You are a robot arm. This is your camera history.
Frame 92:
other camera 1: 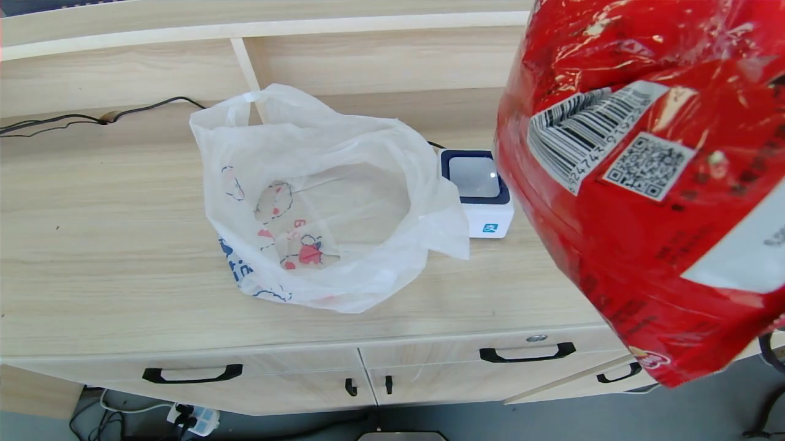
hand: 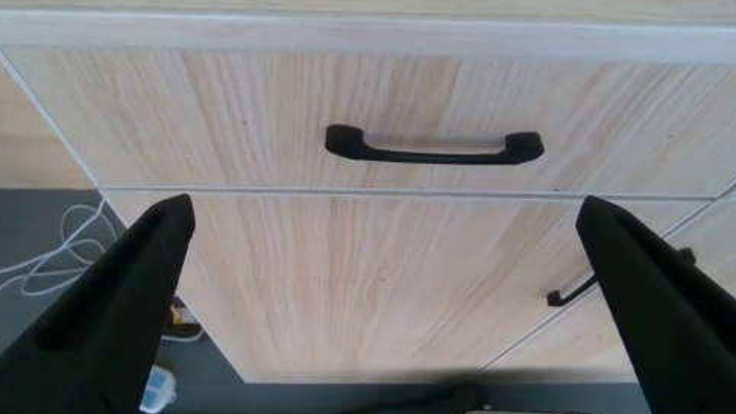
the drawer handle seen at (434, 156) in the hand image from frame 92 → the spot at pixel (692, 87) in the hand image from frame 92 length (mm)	134
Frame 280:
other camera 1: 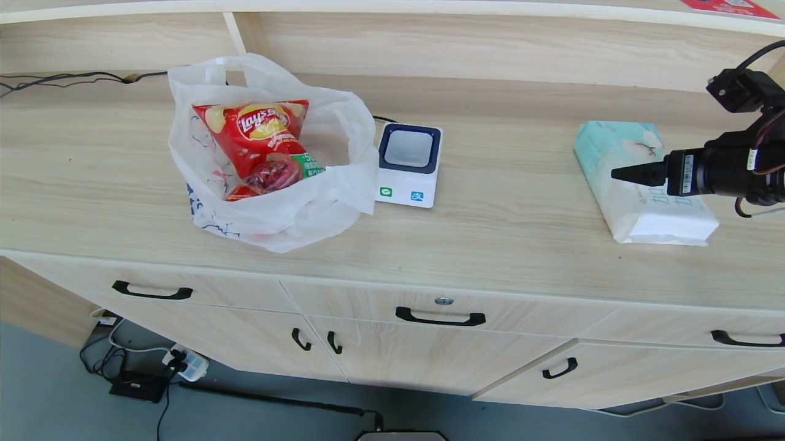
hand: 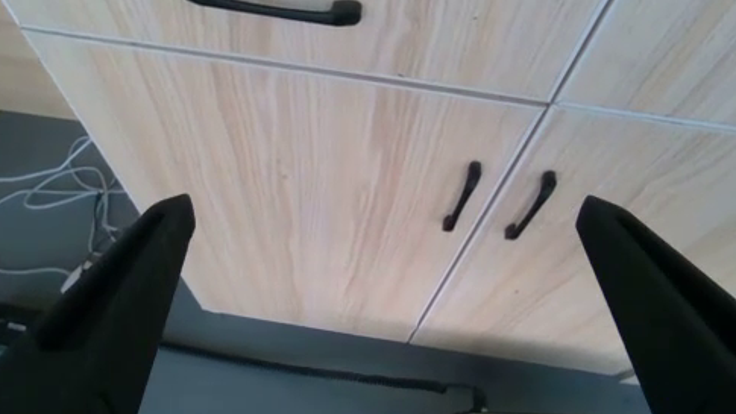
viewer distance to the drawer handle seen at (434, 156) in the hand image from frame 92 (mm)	287
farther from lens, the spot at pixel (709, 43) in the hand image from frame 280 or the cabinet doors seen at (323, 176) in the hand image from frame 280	cabinet doors seen at (323, 176) in the hand image from frame 280
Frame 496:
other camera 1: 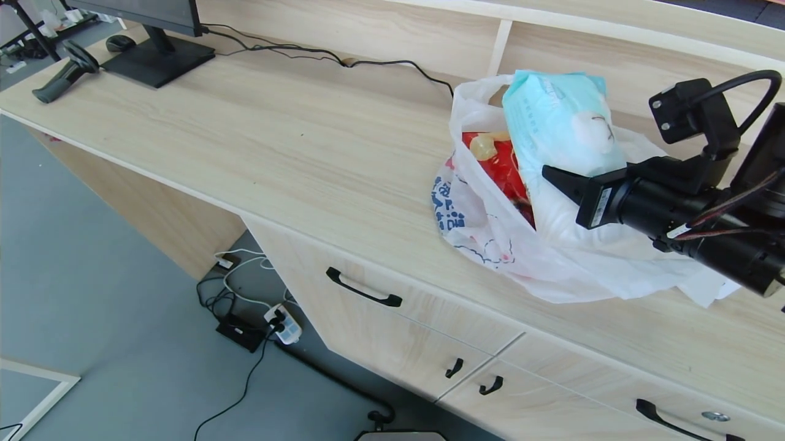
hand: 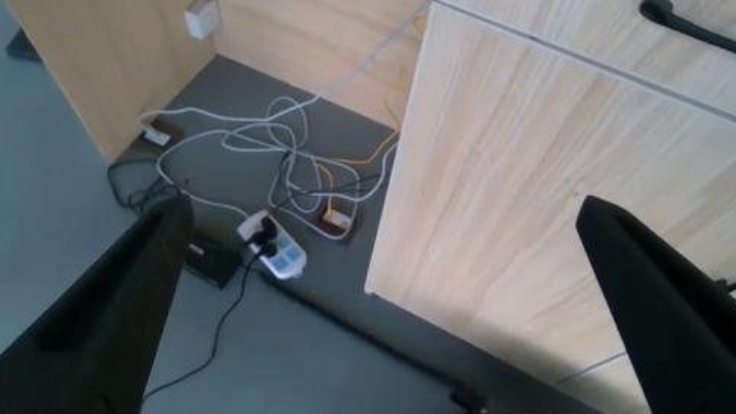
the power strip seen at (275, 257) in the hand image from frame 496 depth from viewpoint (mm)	1073
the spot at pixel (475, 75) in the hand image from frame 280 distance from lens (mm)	389
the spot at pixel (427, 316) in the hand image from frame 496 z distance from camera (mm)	990
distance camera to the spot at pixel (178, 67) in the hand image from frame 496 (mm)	1226
